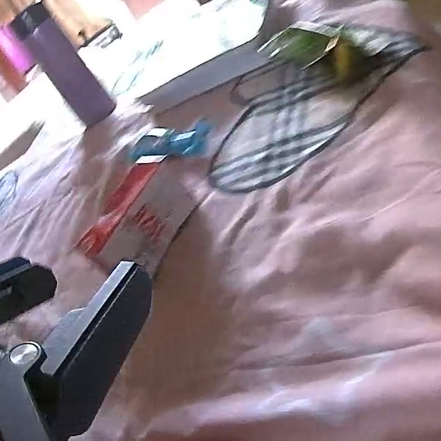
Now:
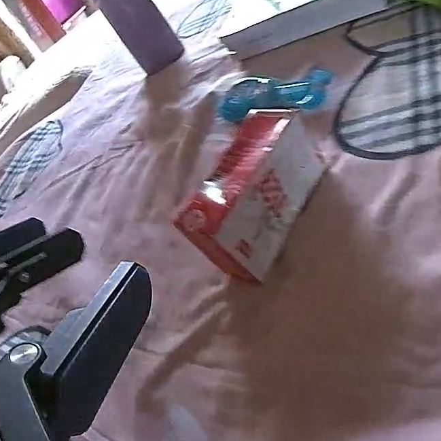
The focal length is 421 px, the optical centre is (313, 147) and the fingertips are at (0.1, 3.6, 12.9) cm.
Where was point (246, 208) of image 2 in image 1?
[126, 235]
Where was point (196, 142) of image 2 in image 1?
[112, 186]
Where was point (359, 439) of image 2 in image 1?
[189, 408]
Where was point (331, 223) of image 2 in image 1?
[193, 245]
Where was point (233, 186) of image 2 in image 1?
[115, 218]
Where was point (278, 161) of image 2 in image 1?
[152, 198]
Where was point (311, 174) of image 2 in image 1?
[185, 208]
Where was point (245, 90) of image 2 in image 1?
[148, 142]
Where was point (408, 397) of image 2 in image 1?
[227, 376]
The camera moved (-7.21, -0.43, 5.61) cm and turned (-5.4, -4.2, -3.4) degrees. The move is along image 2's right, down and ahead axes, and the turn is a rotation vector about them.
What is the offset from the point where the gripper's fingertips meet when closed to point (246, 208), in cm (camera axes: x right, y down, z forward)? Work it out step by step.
Same point in image 1: (126, 235)
Lens distortion: too large to triangulate
Estimated depth ~ 20.4 cm
Right of the camera = (x - centre x) * depth / focal length = (246 - 313) * 20.4 / 421 = -3.2 cm
Down from the camera = (y - centre y) * depth / focal length = (208 - 147) * 20.4 / 421 = 3.0 cm
Offset = (right, down, depth) - fingertips = (-3.2, 3.0, 20.4) - (0.1, 3.6, 12.9) = (-3.3, -0.6, 7.5) cm
Would closing now pinch that exact spot? no
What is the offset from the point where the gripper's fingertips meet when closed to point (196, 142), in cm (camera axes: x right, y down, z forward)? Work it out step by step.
Same point in image 1: (112, 186)
Lens distortion: too large to triangulate
Estimated depth ~ 33.3 cm
Right of the camera ~ -9.6 cm
Down from the camera ~ -0.5 cm
Offset = (right, down, depth) - fingertips = (-9.6, -0.5, 33.3) - (0.1, 3.6, 12.9) = (-9.7, -4.1, 20.4) cm
Would closing now pinch that exact spot? no
